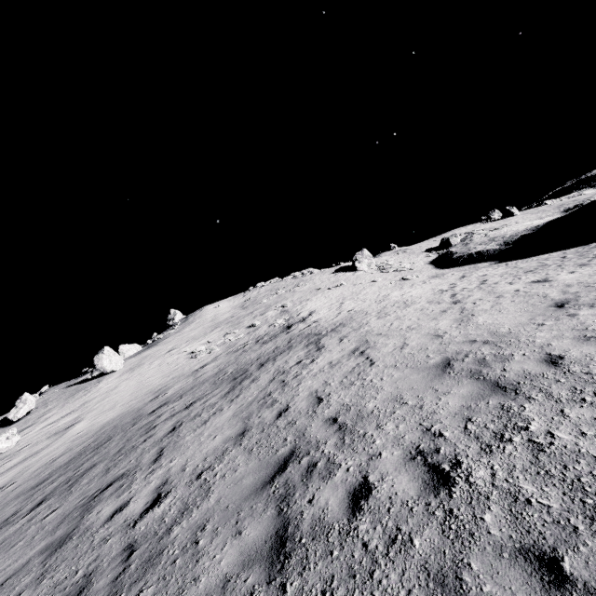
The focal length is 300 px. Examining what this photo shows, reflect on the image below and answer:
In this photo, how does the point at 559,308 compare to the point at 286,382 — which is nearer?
the point at 559,308

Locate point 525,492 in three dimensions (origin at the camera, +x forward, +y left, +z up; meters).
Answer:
(3.00, -2.29, -1.95)

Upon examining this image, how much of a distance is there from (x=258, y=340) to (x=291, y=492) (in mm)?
18489

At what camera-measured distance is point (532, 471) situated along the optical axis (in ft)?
10.5

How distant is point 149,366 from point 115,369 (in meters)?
4.35

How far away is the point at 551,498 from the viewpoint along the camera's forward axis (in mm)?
2818

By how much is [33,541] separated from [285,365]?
814 cm

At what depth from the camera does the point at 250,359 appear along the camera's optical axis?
16000 millimetres

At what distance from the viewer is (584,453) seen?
315 centimetres

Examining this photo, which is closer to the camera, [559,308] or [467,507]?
[467,507]

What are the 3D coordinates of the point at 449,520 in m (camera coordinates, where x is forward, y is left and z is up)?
(3.04, -1.55, -2.27)

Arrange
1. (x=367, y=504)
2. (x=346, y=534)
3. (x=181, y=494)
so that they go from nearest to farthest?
(x=346, y=534)
(x=367, y=504)
(x=181, y=494)

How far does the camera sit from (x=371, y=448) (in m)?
4.76

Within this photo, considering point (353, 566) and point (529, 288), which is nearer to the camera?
point (353, 566)

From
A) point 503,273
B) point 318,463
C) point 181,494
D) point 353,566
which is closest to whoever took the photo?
point 353,566

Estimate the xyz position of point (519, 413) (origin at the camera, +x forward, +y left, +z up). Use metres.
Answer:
(4.17, -3.09, -1.62)

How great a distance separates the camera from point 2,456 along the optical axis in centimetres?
1694

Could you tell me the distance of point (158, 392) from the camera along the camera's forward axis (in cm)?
1759

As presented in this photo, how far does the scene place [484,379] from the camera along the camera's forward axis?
5.44m

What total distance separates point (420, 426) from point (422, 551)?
2.11 metres

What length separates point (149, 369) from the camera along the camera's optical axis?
25125 millimetres

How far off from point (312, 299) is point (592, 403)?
2975 centimetres

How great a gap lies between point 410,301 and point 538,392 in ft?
43.6
